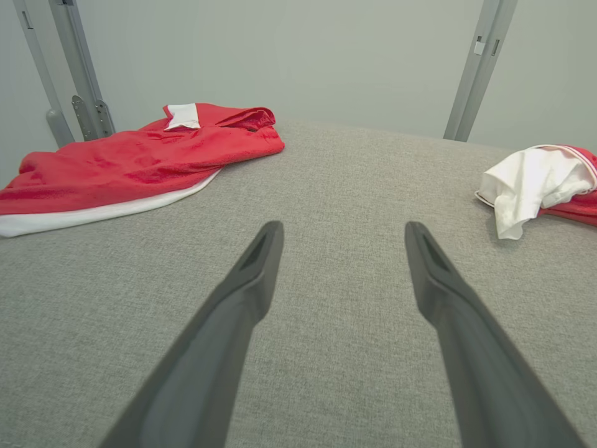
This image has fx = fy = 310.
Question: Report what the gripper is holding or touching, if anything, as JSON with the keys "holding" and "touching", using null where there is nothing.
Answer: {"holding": null, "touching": null}

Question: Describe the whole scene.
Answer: Two open gray gripper fingers reach over a flat, gray, fabric-like surface. A crumpled red and white cloth item lies at the left, and another red and white bundle sits at the right edge. Pale panels with metal uprights stand behind the surface.

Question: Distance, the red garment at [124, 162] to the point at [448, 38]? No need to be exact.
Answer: Approximately 700 millimeters

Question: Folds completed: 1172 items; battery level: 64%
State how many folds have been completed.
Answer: 1172 items

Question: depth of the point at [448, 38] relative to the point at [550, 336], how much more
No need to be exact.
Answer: Approximately 442 millimeters

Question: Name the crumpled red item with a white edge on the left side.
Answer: A piece of fabric, possibly a garment

